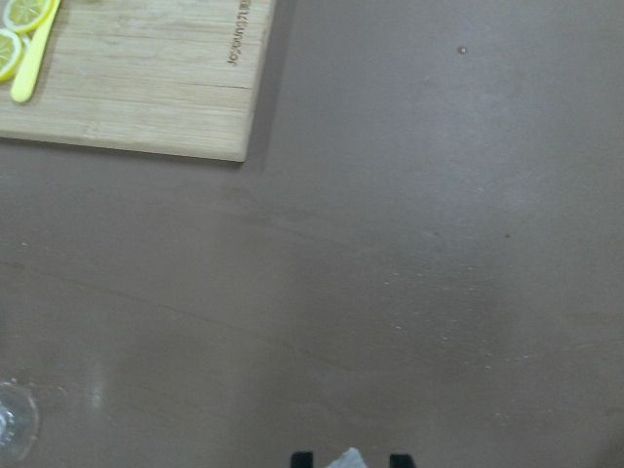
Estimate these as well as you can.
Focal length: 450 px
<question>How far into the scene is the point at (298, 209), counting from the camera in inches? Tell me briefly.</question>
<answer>15.2 inches from the camera.</answer>
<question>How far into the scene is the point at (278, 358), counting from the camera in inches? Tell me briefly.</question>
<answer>14.2 inches from the camera.</answer>
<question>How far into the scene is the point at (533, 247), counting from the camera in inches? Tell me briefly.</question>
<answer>14.0 inches from the camera.</answer>
